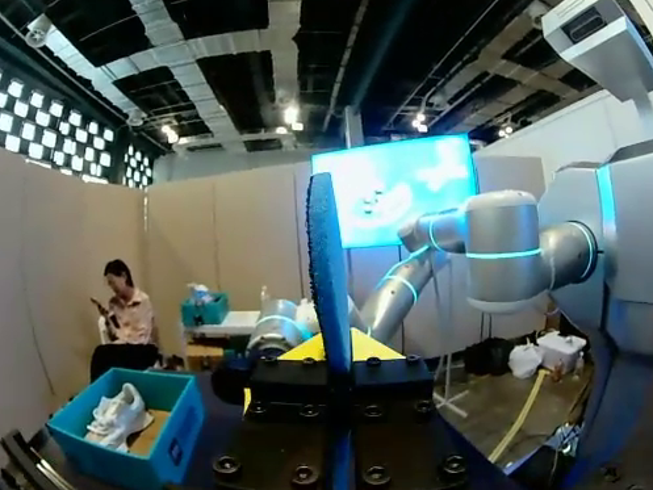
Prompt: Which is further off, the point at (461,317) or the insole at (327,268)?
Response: the point at (461,317)

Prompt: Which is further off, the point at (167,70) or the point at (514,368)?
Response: the point at (167,70)

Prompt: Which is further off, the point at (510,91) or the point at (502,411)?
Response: the point at (510,91)

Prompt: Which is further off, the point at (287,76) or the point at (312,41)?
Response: the point at (287,76)

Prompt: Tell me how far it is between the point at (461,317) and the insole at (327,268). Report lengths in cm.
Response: 254 cm

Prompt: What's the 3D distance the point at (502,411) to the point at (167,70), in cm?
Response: 685 cm

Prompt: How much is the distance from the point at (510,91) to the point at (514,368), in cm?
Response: 591 cm

